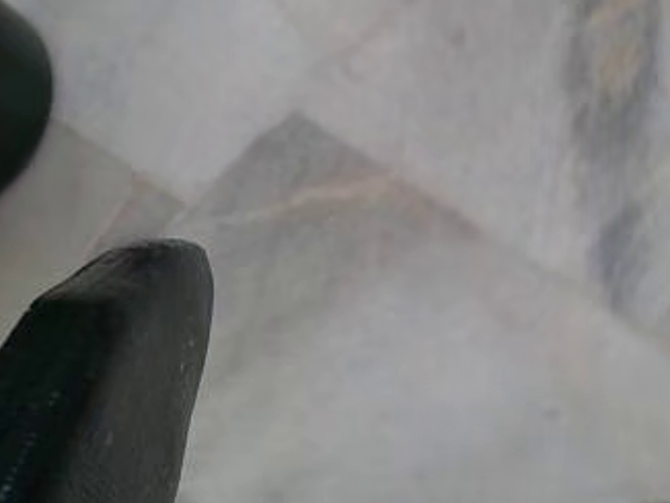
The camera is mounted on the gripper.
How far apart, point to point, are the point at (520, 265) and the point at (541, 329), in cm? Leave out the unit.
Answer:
5.3
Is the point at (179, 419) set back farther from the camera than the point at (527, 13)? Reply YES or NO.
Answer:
NO
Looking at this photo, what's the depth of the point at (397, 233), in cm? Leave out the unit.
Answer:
70.0
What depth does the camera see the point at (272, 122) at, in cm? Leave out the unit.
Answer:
75.4
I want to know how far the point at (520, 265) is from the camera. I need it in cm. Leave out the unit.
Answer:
66.4
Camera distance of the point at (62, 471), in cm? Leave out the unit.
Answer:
6.1
